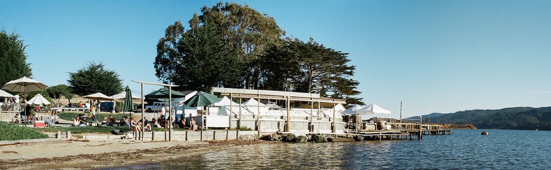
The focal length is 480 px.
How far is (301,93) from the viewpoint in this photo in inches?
1453

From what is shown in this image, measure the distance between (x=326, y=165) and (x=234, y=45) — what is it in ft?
148

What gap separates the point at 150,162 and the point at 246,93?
47.0 ft

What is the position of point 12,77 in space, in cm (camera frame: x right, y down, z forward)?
(-2358, -71, 4328)

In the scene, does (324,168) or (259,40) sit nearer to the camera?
(324,168)

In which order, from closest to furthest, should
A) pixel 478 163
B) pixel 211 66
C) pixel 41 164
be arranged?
pixel 41 164 < pixel 478 163 < pixel 211 66

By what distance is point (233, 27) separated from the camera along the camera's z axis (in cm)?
6328

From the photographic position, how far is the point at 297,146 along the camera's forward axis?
28656mm

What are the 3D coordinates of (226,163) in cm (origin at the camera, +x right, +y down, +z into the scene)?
(-191, 304, 1866)

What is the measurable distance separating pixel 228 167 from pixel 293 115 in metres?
17.7

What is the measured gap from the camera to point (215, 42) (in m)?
56.4

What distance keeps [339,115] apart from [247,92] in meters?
9.41

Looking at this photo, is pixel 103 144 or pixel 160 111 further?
pixel 160 111

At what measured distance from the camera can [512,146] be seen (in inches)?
1732

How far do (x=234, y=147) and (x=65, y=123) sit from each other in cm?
1164

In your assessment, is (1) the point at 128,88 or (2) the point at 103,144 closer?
(2) the point at 103,144

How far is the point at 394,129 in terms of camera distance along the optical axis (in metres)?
45.2

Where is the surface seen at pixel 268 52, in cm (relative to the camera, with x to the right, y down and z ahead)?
(-83, -374, 5622)

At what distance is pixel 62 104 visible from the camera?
70312 millimetres

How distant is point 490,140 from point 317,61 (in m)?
24.7

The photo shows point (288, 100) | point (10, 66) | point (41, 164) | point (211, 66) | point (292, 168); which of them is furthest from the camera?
point (211, 66)

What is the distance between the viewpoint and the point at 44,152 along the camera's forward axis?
1719cm

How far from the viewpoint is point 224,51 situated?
58.0 m
